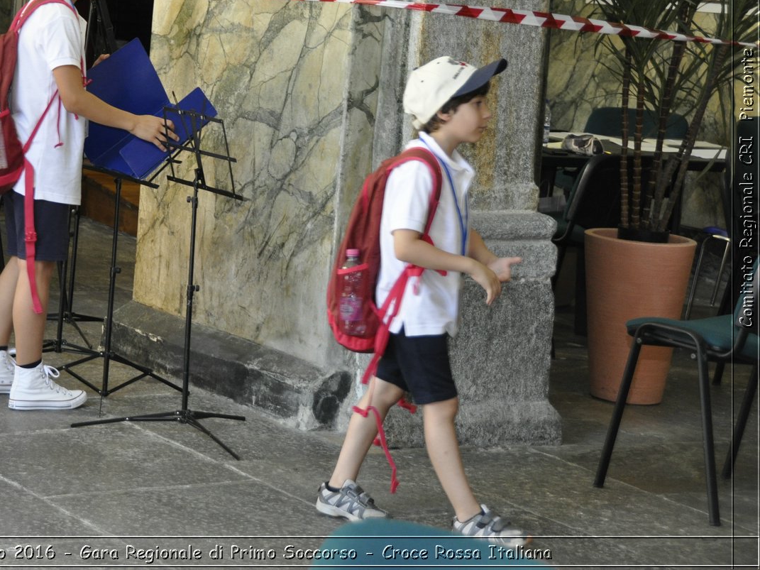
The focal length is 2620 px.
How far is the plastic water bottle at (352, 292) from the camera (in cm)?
700.0
